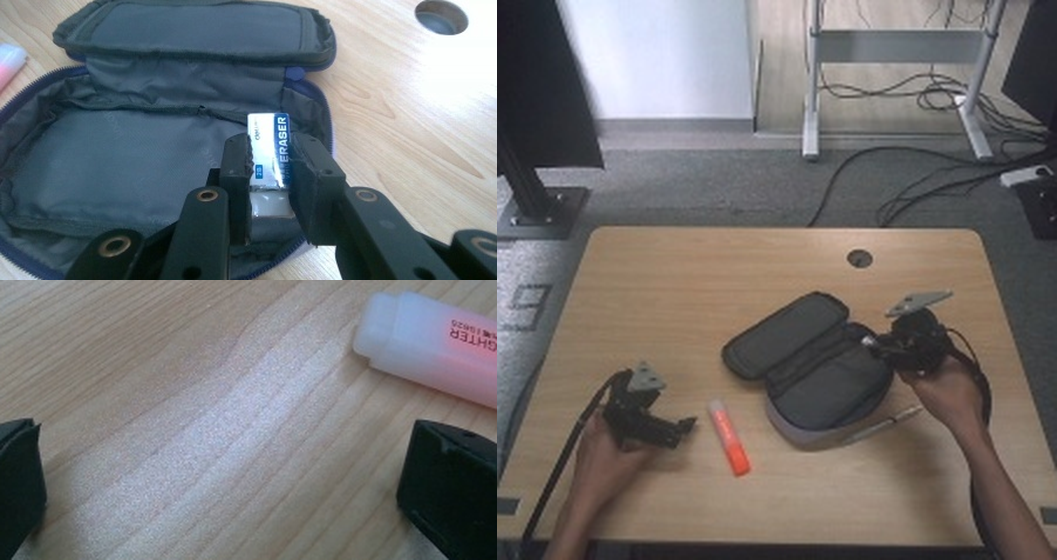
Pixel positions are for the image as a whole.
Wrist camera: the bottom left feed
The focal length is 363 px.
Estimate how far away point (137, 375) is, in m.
0.11
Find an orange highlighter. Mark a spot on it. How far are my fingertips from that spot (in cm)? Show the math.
Where the fingertips would meet: pixel (230, 445), depth ≈ 11.2 cm
Orange highlighter: pixel (471, 355), depth ≈ 9.8 cm
Ahead = object depth - fingertip depth = 9.8 - 11.2 = -1.4 cm
Right of the fingertips ≈ 6.5 cm
Down from the fingertips ≈ -2.5 cm
Total distance = √(ahead² + right² + down²) = √((-1.4)² + 6.5² + (-2.5)²) = 7.1 cm
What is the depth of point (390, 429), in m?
0.10
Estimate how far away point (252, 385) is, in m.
0.11
